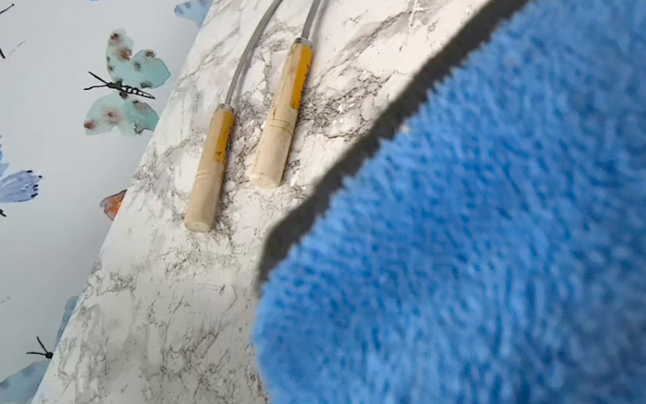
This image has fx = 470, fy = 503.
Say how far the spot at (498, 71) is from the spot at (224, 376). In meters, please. Just about 0.357 meters.
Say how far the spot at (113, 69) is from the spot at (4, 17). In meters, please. Just about 0.128 meters.
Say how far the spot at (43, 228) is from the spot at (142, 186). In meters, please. Just about 0.157 meters.
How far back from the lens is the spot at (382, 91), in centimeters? 33.7 centimeters, roughly.
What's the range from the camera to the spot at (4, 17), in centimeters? Somewhere near 71.6 centimeters.
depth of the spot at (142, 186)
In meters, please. About 0.692 meters.
